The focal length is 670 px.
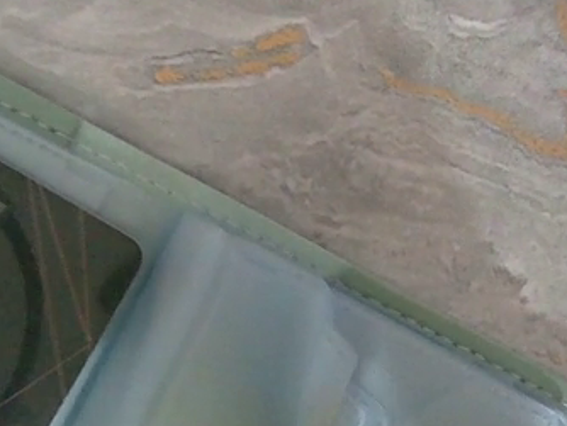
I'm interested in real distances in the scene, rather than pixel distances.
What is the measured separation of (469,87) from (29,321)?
73 mm

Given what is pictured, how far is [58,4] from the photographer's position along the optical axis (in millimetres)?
99

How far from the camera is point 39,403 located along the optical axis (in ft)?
0.316

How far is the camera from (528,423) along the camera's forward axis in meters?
0.103

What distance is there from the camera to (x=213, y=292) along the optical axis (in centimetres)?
9.9

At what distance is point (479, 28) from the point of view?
3.89 inches

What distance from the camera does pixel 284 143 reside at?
10.0 cm

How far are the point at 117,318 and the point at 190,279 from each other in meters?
0.012

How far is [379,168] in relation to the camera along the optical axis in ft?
0.330

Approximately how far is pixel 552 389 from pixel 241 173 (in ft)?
0.194

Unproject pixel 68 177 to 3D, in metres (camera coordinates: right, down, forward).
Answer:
(-0.032, -0.005, 0.098)

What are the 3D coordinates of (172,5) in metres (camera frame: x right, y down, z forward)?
(-0.016, -0.031, 0.099)

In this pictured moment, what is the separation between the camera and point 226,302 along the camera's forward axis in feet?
0.326

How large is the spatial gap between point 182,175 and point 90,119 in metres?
0.016

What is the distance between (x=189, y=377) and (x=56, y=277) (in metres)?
0.024

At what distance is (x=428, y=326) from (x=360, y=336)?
0.011m

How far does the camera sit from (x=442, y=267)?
0.333ft

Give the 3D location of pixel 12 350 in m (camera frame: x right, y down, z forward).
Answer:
(-0.039, 0.020, 0.096)
